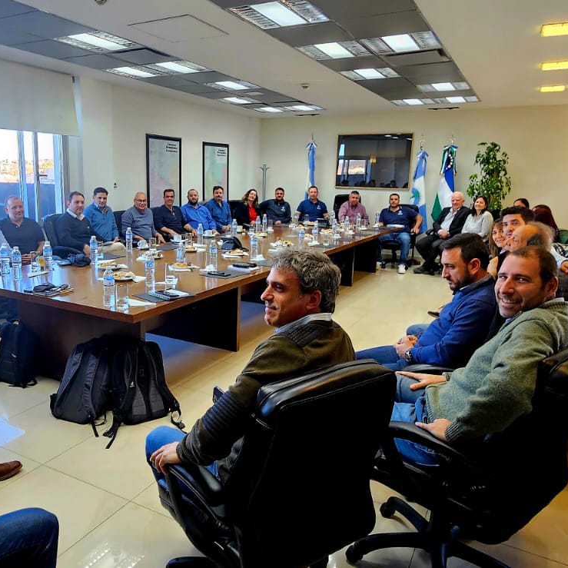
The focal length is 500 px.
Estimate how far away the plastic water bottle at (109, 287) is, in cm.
311.5
